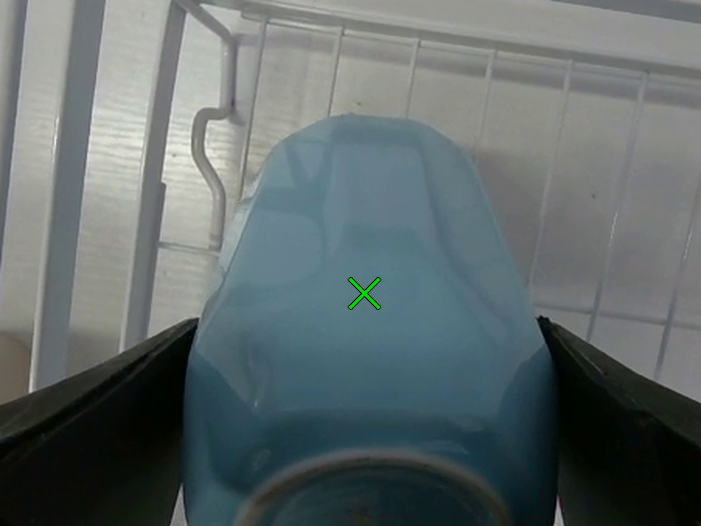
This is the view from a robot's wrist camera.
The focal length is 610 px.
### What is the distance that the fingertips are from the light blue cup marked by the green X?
Roughly 4.4 cm

